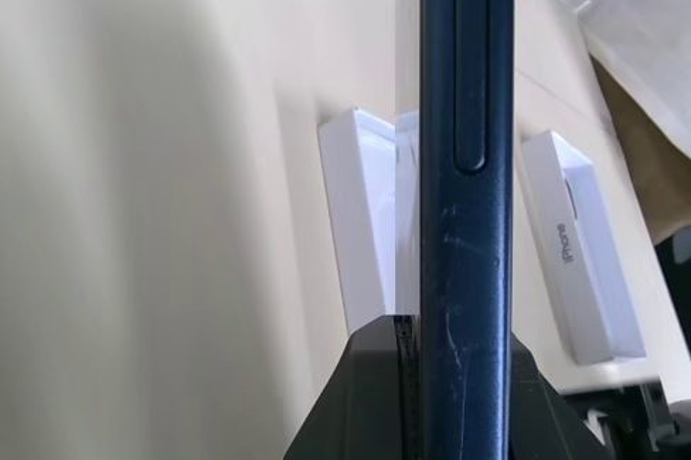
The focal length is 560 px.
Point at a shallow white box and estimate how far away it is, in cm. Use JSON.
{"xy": [567, 210], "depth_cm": 39.6}
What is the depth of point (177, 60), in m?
0.172
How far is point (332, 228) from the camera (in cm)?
20.8
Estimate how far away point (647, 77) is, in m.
0.664
